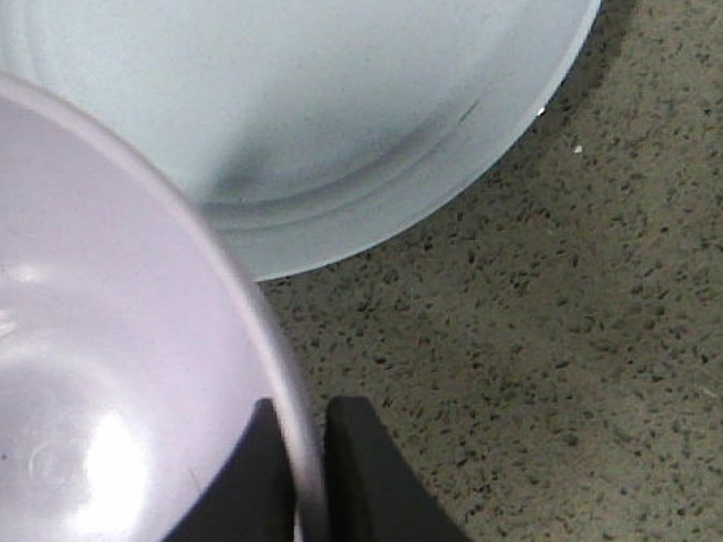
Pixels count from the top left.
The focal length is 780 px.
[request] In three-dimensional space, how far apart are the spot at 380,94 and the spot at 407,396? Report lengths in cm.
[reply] 8.9
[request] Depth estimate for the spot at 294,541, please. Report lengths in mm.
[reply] 97
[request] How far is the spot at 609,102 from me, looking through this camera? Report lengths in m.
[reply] 0.231
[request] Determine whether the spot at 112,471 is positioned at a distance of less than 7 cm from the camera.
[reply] Nope
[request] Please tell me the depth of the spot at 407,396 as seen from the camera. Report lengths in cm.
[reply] 22.4
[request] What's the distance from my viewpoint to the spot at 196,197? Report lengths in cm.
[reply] 23.8
